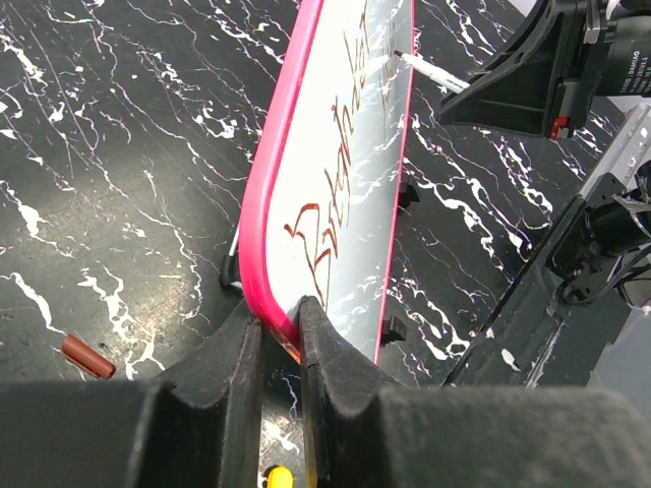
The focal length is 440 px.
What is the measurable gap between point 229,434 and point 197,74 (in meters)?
0.431

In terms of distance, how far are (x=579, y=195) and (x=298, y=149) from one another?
569 millimetres

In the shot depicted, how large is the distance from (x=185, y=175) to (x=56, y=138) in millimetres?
112

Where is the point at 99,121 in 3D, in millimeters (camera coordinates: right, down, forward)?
(-203, -110, 376)

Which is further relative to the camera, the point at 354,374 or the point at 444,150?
the point at 444,150

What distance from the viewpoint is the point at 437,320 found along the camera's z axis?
17.29 inches

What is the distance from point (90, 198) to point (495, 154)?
0.460 metres

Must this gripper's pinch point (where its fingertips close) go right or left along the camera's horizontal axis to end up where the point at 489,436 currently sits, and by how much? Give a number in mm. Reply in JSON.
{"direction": "right", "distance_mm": 27}

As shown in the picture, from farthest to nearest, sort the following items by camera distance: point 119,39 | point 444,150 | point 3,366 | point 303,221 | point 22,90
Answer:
point 444,150 → point 119,39 → point 22,90 → point 3,366 → point 303,221

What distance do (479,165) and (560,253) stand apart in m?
0.137

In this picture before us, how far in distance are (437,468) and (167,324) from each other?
0.340 metres

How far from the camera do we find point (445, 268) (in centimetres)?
46.5

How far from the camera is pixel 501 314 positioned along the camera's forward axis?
0.473m

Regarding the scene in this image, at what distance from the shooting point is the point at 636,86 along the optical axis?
0.987 ft

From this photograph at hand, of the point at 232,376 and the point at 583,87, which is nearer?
the point at 232,376

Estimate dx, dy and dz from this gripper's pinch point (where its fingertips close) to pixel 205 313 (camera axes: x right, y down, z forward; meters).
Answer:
(-0.083, 0.038, 0.206)

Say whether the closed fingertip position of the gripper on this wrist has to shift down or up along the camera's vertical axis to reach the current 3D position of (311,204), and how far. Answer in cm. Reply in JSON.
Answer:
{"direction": "up", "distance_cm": 3.2}

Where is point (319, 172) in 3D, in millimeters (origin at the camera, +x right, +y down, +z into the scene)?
(-2, -25, 152)

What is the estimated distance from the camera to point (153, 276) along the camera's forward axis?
0.348 metres

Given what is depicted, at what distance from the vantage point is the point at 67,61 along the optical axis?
0.386 metres

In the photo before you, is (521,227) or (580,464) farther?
(521,227)

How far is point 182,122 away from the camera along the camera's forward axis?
40.9 cm

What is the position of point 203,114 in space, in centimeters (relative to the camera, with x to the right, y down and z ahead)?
(-11.9, -12.6, 42.1)

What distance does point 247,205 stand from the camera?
0.103m

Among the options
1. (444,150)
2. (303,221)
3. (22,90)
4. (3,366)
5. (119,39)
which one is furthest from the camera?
(444,150)

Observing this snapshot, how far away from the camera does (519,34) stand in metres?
0.327

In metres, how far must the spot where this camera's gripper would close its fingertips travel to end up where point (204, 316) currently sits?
0.225
